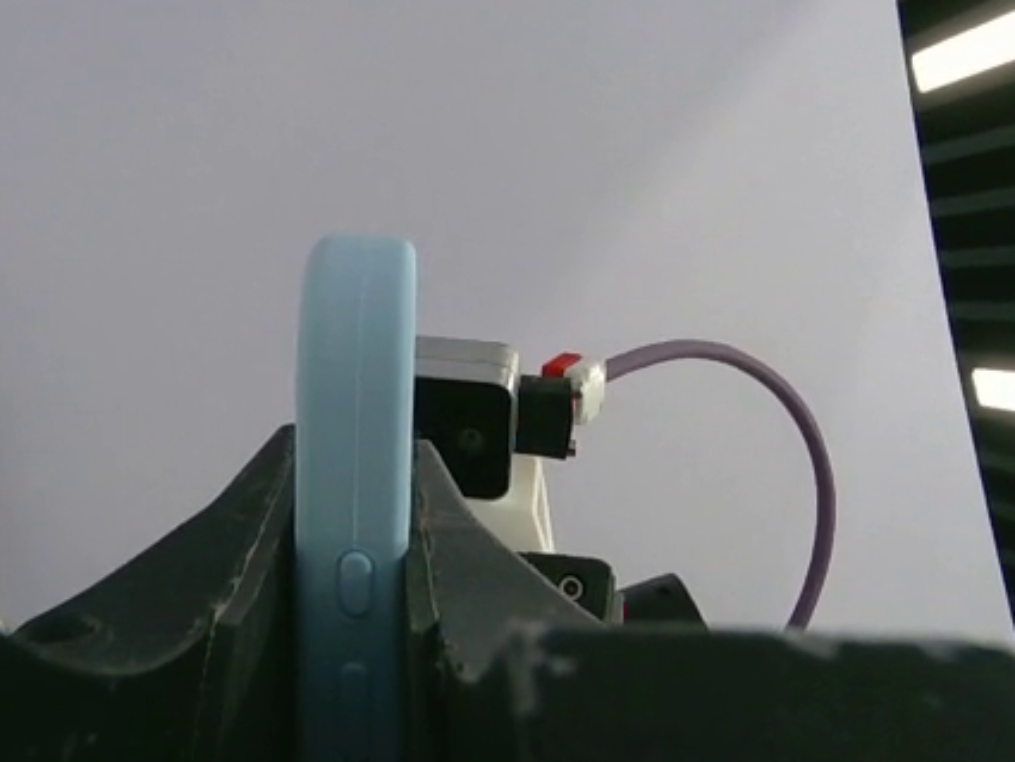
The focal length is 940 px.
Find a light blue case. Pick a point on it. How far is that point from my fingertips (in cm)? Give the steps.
Where the fingertips would meet: at (357, 453), depth: about 14.9 cm
Light blue case: at (354, 440), depth: about 9.7 cm
Ahead = object depth - fingertip depth = 9.7 - 14.9 = -5.2 cm
Right of the fingertips: about 0.1 cm
Down from the fingertips: about -0.7 cm
Straight-line distance = sqrt(ahead^2 + right^2 + down^2) = sqrt((-5.2)^2 + 0.1^2 + (-0.7)^2) = 5.2 cm
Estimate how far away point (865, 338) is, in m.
0.917
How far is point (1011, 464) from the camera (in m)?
2.651
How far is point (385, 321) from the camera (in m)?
0.101
